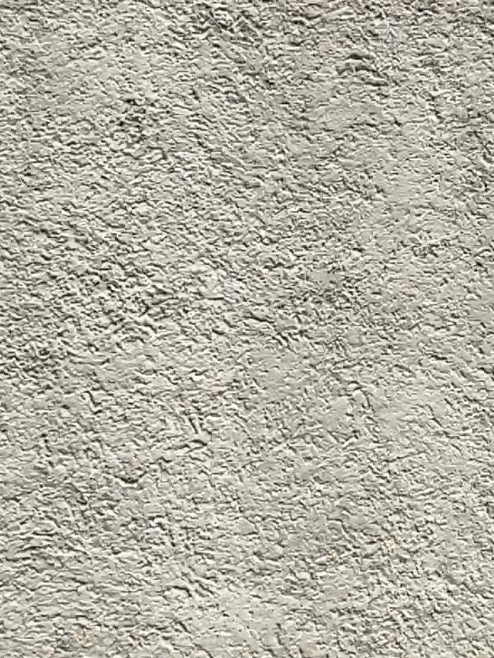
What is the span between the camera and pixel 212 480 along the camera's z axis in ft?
8.48

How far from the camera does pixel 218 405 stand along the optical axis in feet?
8.45

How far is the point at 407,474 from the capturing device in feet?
8.87

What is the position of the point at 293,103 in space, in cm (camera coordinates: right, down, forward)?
(9, -43, 256)

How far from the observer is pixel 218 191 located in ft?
8.31

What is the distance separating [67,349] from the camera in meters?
2.48

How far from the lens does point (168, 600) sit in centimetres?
258

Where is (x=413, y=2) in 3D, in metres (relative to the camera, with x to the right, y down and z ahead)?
(0.33, -0.64, 2.61)

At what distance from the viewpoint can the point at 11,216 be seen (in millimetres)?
2425

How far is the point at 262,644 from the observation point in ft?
8.67

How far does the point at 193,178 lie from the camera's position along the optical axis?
2.52m
